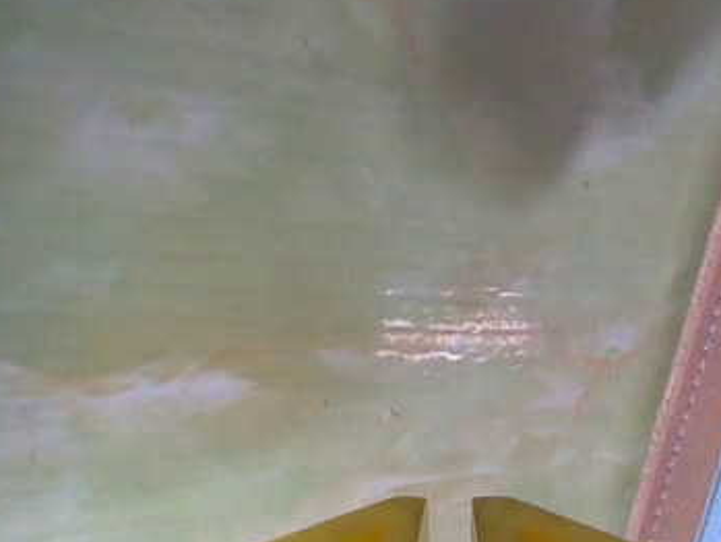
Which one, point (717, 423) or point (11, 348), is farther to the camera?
point (717, 423)

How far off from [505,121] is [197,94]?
3.6 centimetres

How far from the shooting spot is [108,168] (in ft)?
0.280

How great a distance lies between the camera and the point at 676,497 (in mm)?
129

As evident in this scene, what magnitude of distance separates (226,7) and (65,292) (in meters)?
0.035

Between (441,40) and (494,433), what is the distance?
5.7cm

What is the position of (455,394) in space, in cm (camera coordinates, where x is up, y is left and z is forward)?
(-1.7, -1.3, 11.2)

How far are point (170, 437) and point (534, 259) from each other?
0.051 metres

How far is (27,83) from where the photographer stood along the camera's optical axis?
80 mm

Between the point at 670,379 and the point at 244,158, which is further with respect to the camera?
the point at 670,379

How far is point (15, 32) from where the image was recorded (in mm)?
78

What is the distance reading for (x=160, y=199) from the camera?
0.088 m

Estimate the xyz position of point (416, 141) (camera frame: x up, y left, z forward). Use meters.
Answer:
(0.015, -0.007, 0.094)

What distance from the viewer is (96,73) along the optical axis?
0.081 meters

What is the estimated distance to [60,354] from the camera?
92 millimetres

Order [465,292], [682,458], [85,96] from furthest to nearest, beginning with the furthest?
[682,458]
[465,292]
[85,96]

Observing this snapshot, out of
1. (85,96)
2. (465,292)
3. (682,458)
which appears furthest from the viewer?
(682,458)

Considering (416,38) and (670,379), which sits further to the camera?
(670,379)

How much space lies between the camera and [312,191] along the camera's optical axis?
9.3 centimetres

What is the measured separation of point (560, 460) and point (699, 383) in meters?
0.024

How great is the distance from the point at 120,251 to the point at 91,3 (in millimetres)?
26

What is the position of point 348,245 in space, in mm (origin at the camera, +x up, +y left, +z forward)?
(3, 1, 97)

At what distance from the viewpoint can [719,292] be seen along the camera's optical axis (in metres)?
0.115
